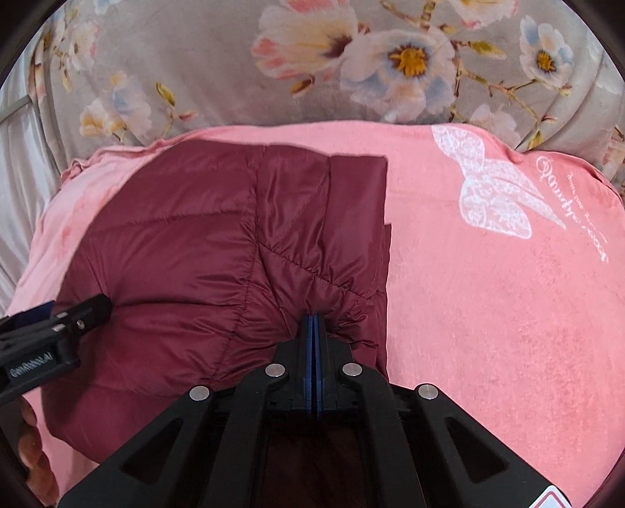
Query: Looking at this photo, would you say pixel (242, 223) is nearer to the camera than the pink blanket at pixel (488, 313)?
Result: Yes.
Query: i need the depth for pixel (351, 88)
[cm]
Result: Approximately 34.5 cm.
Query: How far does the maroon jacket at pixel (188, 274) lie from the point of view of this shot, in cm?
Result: Approximately 11.4 cm.
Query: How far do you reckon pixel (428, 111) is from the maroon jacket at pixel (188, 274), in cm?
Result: Approximately 47.6 cm.
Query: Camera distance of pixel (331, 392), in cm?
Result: Approximately 6.9 cm.
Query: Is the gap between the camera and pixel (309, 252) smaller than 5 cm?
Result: No.
